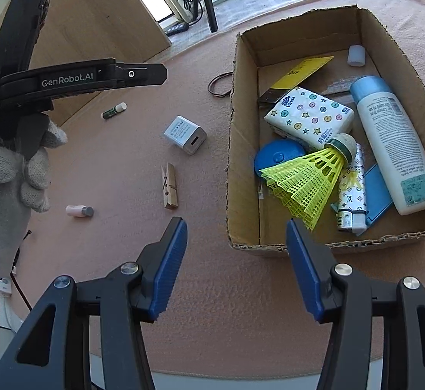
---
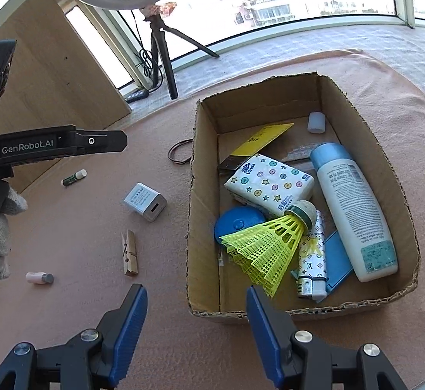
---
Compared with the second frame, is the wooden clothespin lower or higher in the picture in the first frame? higher
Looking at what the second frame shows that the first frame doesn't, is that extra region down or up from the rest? up
